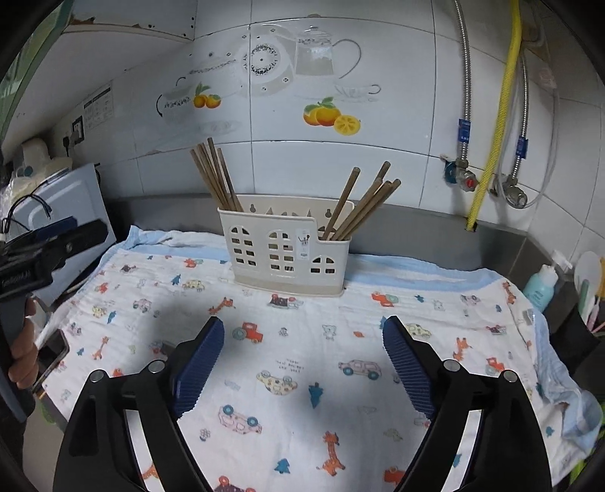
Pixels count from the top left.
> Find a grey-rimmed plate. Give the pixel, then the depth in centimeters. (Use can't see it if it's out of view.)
can't see it
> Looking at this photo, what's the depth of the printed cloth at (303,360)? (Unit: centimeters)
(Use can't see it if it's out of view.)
28.1
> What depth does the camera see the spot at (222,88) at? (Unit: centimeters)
33.8
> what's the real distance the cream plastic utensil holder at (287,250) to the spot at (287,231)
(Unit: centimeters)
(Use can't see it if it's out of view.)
3.2
